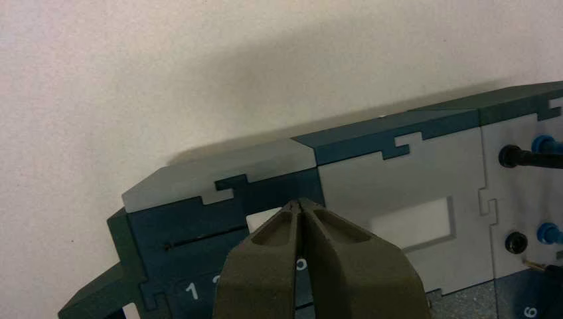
Camera-to-surface at x=427, y=150 range?
=> Depth: 6.3 inches.
Camera-to-surface at x=458, y=113 range?
=> Depth: 6.3 inches.
Camera-to-surface at x=288, y=268 range?
=> Depth: 3.0 inches.
Camera-to-surface at x=121, y=141 range?
=> Depth: 8.5 inches.
Camera-to-surface at x=74, y=97 range?
=> Depth: 8.2 inches.
Camera-to-surface at x=259, y=59 range?
=> Depth: 8.7 inches.
